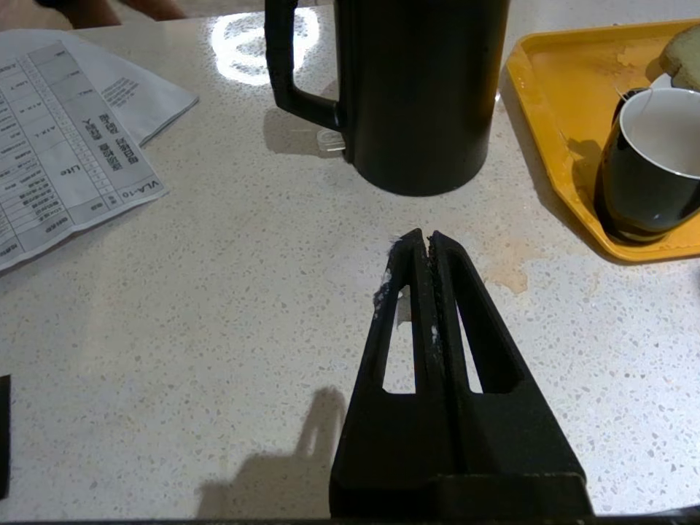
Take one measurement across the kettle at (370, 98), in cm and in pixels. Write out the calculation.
Actual span: about 17.5 cm
Edges: (274, 98), (494, 98)
Apparent span = 494 - 274 = 220 px
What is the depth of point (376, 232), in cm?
40.2
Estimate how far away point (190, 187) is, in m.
0.430
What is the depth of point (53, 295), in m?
0.373
